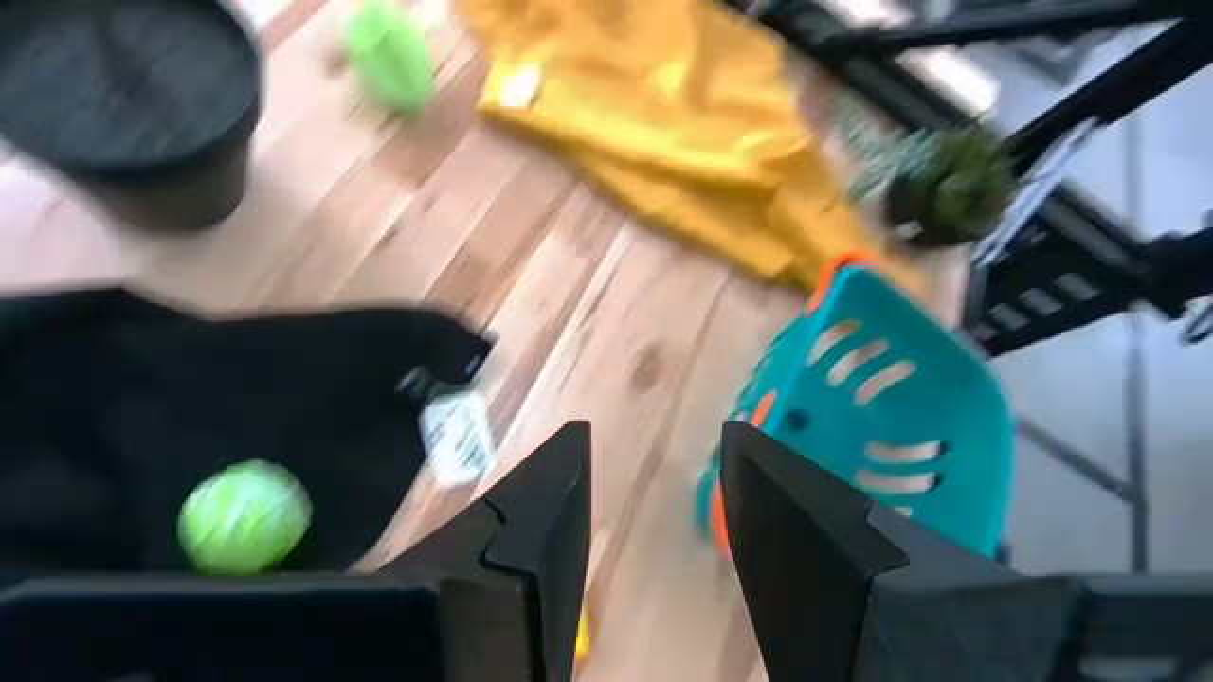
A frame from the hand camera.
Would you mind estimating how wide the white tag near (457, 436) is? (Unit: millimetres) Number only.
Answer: 39
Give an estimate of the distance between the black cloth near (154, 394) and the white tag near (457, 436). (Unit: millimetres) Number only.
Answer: 154
